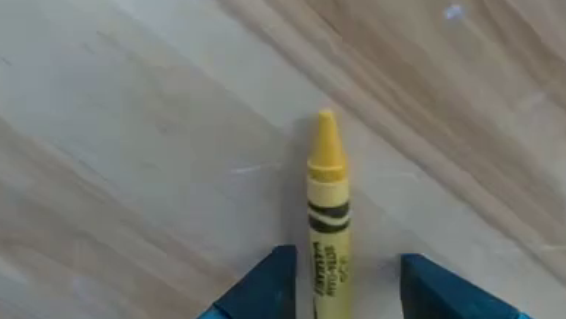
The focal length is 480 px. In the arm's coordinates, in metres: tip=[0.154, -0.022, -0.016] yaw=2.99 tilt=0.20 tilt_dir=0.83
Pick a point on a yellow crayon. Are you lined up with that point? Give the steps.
Yellow crayon: at (329, 269)
Spot straight below the gripper: (363, 270)
Offset right in the picture: about -0.007 m
Offset up in the picture: about 0.005 m
Picture right, in the arm's axes = (cos(yaw), sin(yaw)) = (cos(2.99), sin(2.99)) = (-0.989, 0.151)
Picture up, in the arm's axes = (-sin(yaw), cos(yaw)) = (-0.151, -0.989)
Move = offset right * picture right + offset up * picture up = -0.007 * (-0.989, 0.151) + 0.005 * (-0.151, -0.989) = (0.006, -0.006) m
New position = tip + move = (0.154, -0.022) + (0.006, -0.006) = (0.160, -0.028) m
Distance to move = sqrt(0.006^2 + (-0.006)^2) = 0.008 m
Lined up (within 0.02 m)? 0.008 < 0.02, so yes
